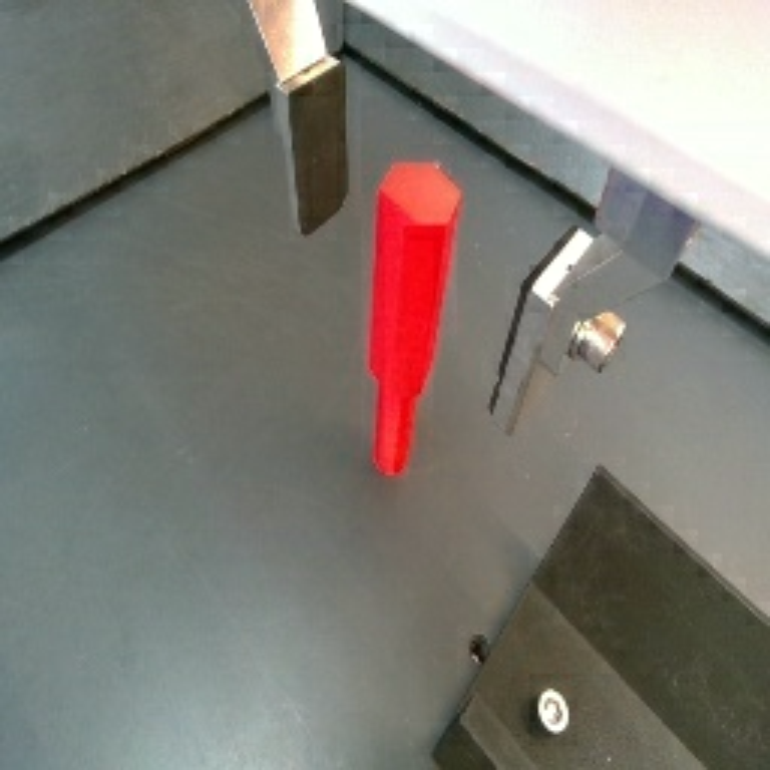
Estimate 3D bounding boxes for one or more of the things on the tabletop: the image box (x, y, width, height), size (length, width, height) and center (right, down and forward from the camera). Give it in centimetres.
- red hexagonal peg: [370, 162, 93, 313]; [2.2, 1.9, 10.0]; [0.5, -0.6, 16.2] cm

